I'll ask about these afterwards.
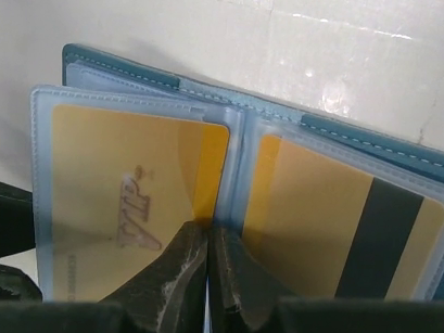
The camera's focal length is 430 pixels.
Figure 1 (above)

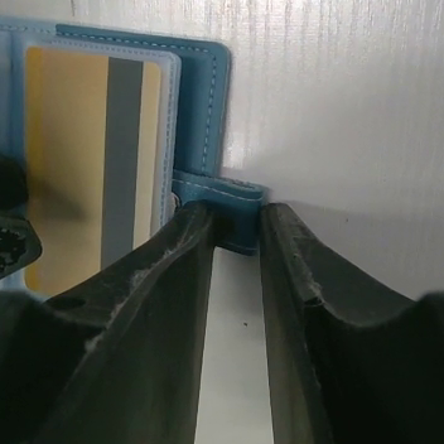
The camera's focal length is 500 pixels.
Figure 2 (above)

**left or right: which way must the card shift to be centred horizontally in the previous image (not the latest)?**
Right.

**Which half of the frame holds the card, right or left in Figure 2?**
Left.

